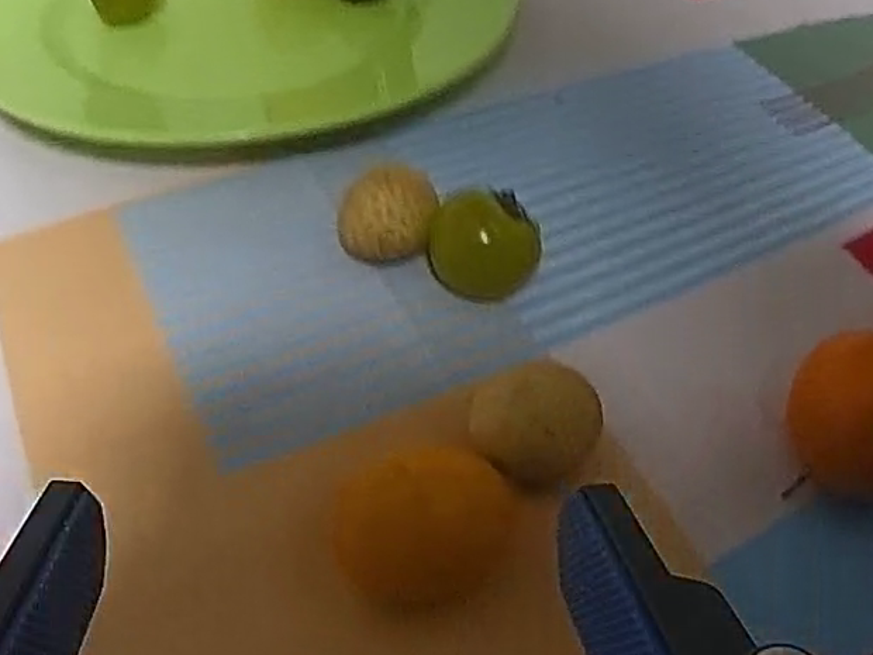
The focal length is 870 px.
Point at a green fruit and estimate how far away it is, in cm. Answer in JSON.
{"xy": [483, 244], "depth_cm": 20.9}
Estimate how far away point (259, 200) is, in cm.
25.4
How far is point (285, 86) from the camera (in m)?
0.29
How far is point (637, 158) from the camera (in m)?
0.27
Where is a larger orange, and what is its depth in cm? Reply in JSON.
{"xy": [856, 413], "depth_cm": 15.7}
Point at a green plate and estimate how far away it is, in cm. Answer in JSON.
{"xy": [441, 54], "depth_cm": 28.5}
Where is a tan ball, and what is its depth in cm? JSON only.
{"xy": [387, 213], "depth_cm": 22.1}
